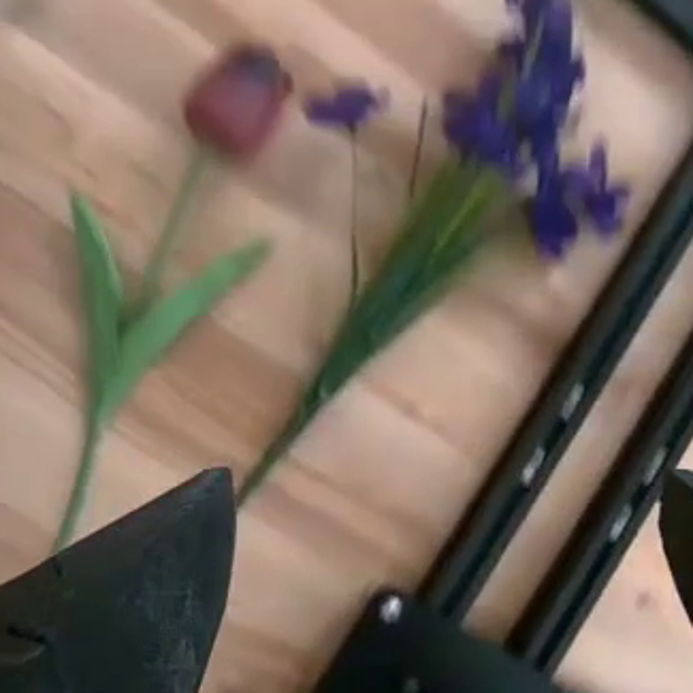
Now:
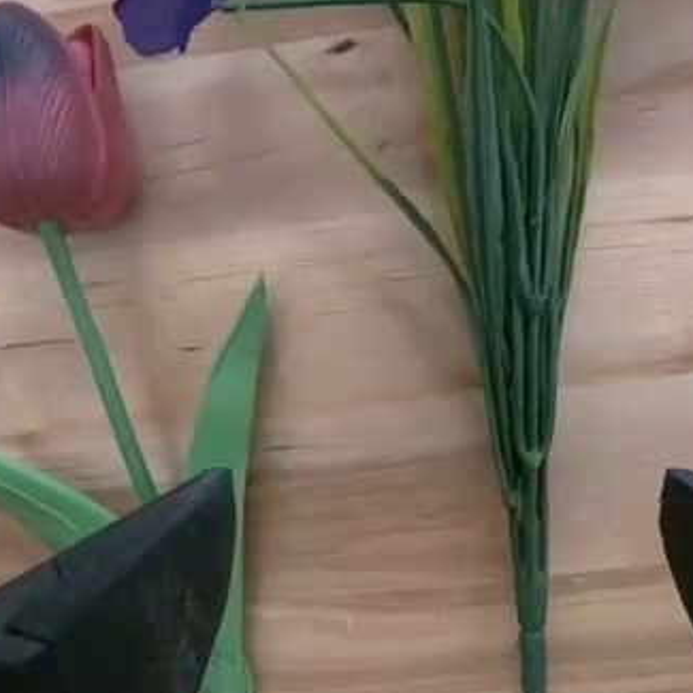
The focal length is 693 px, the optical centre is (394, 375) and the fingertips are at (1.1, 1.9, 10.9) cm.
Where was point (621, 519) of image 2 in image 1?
[336, 451]
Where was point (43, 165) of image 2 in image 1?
[236, 122]
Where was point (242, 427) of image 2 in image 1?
[215, 292]
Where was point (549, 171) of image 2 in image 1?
[416, 294]
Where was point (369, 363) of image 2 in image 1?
[284, 307]
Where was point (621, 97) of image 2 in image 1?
[468, 292]
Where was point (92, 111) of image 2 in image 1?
[268, 116]
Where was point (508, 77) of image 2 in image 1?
[431, 251]
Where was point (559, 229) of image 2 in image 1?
[403, 319]
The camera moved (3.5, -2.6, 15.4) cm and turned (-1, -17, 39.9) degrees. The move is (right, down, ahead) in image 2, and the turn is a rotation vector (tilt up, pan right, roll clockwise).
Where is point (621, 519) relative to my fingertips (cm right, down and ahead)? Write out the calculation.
Match in image 1: (336, 451)
Lens distortion: small
Without the rotation = (336, 451) rotated by (1, 17, -39.9) degrees = (588, 391)
Shift in y = 391 - 519 = -128 px
Pixels from centre = 391 - 375 = 16 px
Depth = (focal length * move down - pixels from centre * move ahead) / shift = (693 * (-2.6) - 16 * 15.4) / (-128) = (-1801.8 - 246.4) / (-128) = -2048.2 / (-128) = 16.0 cm
Right of the camera = (x - centre x) * depth / focal length = (621 - 394) * 16.0 / 693 = 5.2 cm
Down from the camera = (y - centre y) * depth / focal length = (519 - 375) * 16.0 / 693 = 3.3 cm
Offset = (right, down, depth) - fingertips = (5.2, 3.3, 16.0) - (1.1, 1.9, 10.9) = (4.1, 1.4, 5.1) cm
Between the fingers? no
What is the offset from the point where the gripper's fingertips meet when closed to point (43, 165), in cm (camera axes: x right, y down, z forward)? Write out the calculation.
Match in image 1: (236, 122)
Lens distortion: small
Without the rotation = (236, 122) rotated by (1, 17, -39.9) degrees = (306, 209)
Shift in x = 306 - 43 = 263 px
Pixels from centre = 306 - 394 = -88 px
Depth = (focal length * move right - pixels from centre * move ahead) / shift = (693 * 3.5 - (-88) * 15.4) / 263 = (2425.5 - (-1355.2)) / 263 = 3780.7 / 263 = 14.4 cm
Right of the camera = (x - centre x) * depth / focal length = (43 - 394) * 14.4 / 693 = -7.3 cm
Down from the camera = (y - centre y) * depth / focal length = (165 - 375) * 14.4 / 693 = -4.4 cm
Offset = (right, down, depth) - fingertips = (-7.3, -4.4, 14.4) - (1.1, 1.9, 10.9) = (-8.4, -6.3, 3.5) cm
Between the fingers? no
